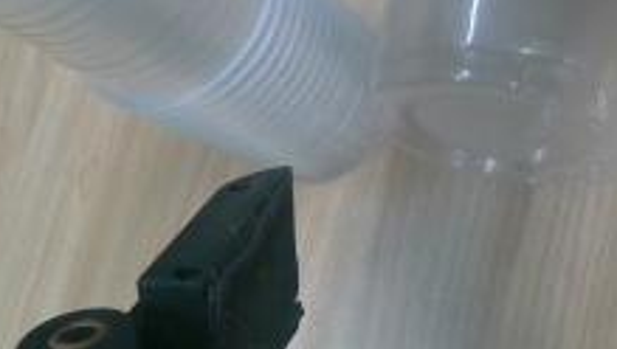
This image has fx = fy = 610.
Question: Please compute the straight-line distance between the spot at (373, 254) and the spot at (364, 220). Report lengths in mm. Return JSON.
Answer: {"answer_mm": 14}

Question: Is the spot at (260, 108) in front of the spot at (212, 175), as seen from the camera? Return JSON.
Answer: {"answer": true}

Question: which one closer to camera, the spot at (373, 254) or the spot at (232, 57)? Return JSON.
Answer: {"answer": "spot at (232, 57)"}

Question: How big is the depth gap between the spot at (364, 220) and the spot at (274, 35)? Report lengths in mm. Return JSON.
Answer: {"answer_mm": 66}

Question: How far is it from the spot at (209, 341) over to the spot at (212, 175)? Report lengths in mm. Return JSON.
Answer: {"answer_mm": 209}

Question: How far does the spot at (209, 341) lie from the point of view of this shot? Report lengths in mm. Return JSON.
Answer: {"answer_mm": 74}

